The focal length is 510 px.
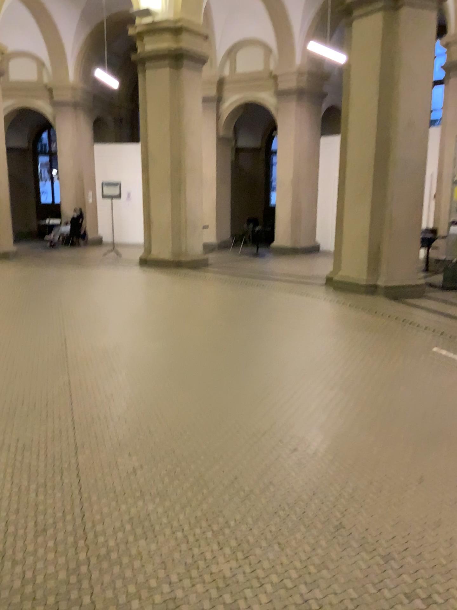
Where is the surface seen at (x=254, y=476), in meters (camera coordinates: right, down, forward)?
(0.14, 0.90, 2.56)

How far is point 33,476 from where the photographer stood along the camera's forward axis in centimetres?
255

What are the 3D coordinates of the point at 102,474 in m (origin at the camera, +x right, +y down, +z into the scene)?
(-0.63, 0.89, 2.57)

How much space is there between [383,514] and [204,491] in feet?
2.69

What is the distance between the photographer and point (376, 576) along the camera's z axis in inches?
74.1

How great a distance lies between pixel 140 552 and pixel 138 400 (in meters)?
1.56

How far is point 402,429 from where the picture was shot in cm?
311

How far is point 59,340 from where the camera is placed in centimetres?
484

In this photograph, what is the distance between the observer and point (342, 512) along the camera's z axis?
2273 millimetres

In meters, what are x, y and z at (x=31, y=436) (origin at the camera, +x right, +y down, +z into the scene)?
(-1.16, 0.81, 2.99)

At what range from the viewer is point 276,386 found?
12.5 ft

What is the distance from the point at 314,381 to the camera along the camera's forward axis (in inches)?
154

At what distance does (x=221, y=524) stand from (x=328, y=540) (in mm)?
450

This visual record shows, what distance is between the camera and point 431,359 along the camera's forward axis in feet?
14.5

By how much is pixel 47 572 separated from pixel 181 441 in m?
1.13

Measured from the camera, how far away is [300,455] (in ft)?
9.12

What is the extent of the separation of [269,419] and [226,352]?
1.40 m
